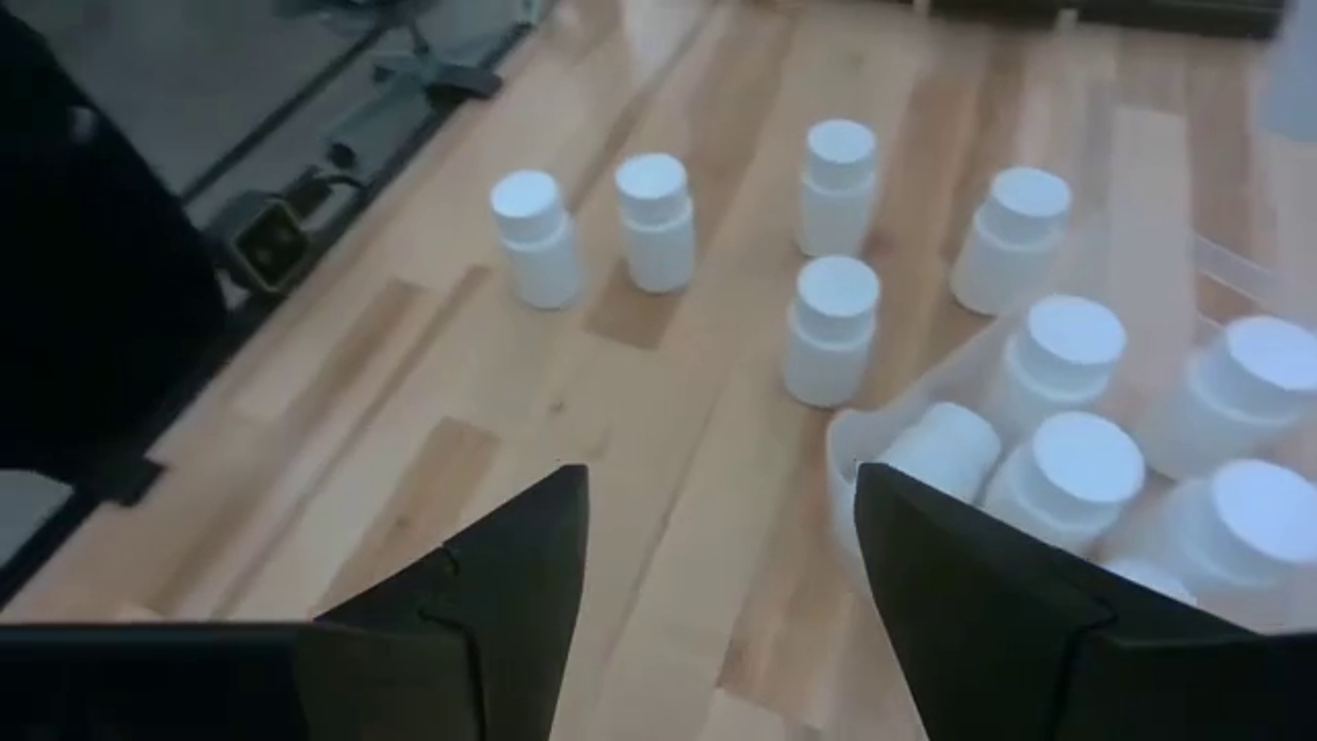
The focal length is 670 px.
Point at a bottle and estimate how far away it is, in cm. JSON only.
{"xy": [538, 229], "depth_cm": 34.0}
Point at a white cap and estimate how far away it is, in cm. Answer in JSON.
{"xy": [838, 143], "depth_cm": 34.4}
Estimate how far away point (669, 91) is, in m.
0.504
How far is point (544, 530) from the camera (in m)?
0.079
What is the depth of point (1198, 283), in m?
0.363
